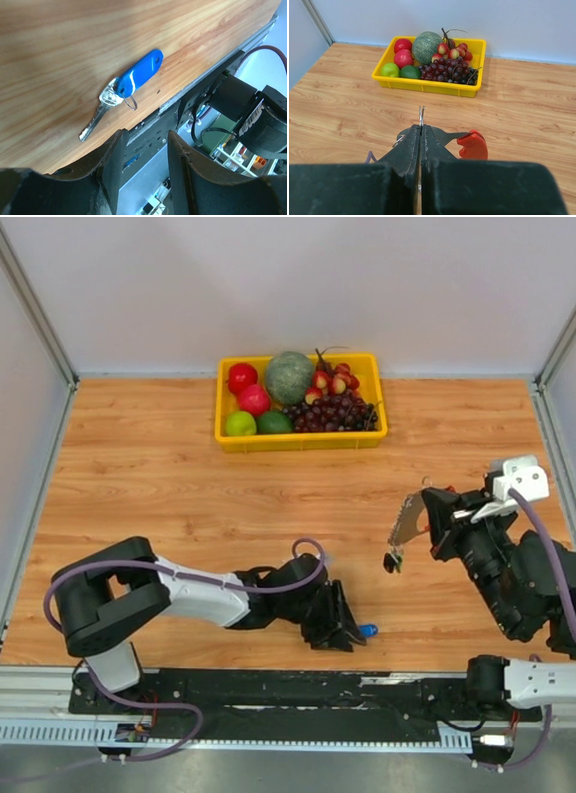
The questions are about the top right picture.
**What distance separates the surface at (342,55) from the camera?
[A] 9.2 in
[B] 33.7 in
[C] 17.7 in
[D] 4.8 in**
[B]

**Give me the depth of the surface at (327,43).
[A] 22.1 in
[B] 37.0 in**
[B]

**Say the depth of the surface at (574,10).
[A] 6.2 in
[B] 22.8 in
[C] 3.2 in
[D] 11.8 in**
[B]

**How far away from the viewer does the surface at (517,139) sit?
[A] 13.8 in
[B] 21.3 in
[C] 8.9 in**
[B]

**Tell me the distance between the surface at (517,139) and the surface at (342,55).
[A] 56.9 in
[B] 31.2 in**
[B]

